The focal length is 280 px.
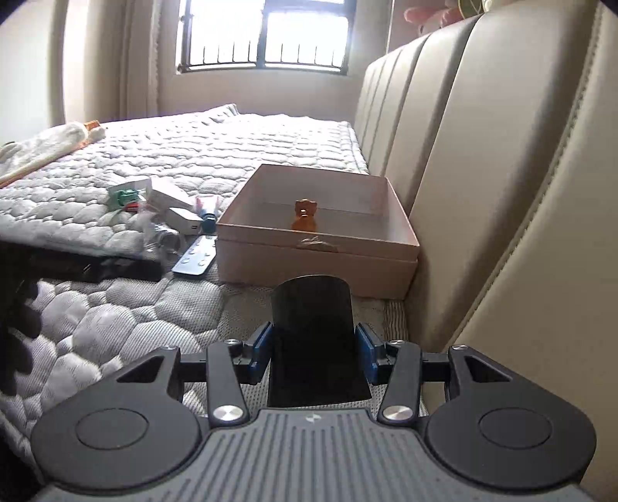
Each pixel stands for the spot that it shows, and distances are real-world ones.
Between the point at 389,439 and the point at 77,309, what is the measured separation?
0.32 m

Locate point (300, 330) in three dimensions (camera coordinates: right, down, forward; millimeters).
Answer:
(-6, 31, 118)

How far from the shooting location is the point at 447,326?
7.83 inches

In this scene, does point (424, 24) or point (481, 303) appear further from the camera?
point (424, 24)

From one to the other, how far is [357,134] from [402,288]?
91.5cm

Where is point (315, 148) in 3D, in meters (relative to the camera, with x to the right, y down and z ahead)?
(0.000, -0.325, 0.805)

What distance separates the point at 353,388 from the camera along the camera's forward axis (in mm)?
110

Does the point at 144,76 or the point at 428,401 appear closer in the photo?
the point at 428,401

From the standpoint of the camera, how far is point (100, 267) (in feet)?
0.94

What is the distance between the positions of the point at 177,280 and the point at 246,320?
3.85 inches

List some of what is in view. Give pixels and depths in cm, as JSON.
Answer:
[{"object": "padded headboard", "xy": [483, 193], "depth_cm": 17.3}, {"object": "grey blister pack", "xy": [195, 259], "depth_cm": 31.4}, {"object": "pink-and-blue tube", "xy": [207, 211], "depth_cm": 40.6}, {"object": "pink open box", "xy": [317, 247], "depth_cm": 27.2}, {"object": "small orange figurine", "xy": [304, 214], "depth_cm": 39.3}]

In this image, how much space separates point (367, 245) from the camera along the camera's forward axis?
26.5 centimetres

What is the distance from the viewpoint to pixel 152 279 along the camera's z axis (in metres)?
0.28

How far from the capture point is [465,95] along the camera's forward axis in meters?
0.21

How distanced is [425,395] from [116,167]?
30.35 inches

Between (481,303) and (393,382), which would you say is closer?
(393,382)

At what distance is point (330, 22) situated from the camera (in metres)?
1.68

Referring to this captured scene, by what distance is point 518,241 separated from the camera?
0.446ft
